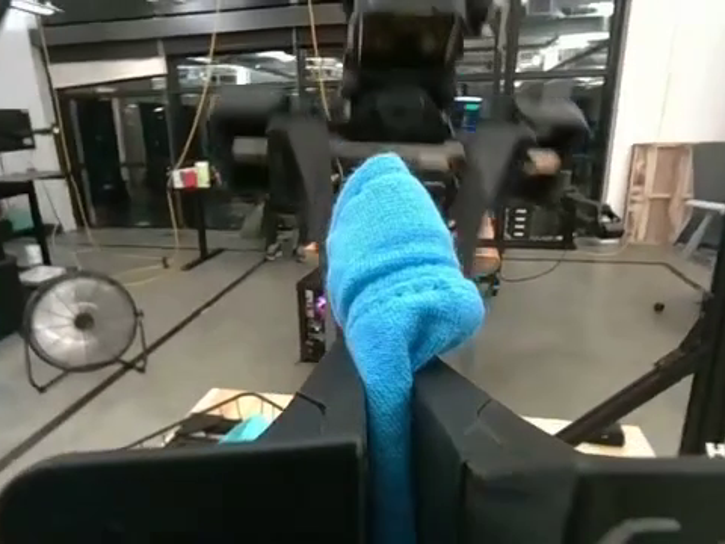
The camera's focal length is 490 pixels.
* **depth at the spot at (600, 222):** 164.9 cm.
* **distance from the spot at (600, 222) to the bright blue cloth at (391, 340):** 175.8 cm.
* **range offset the spot at (21, 422) behind the spot at (375, 153):** 196.9 cm.
* **farther from lens, the bright blue cloth at (391, 340) or the spot at (431, 177):** The spot at (431, 177).
* **depth reading for the spot at (592, 349):** 277.9 cm.
* **the spot at (334, 389) camera range:** 7.8 cm.
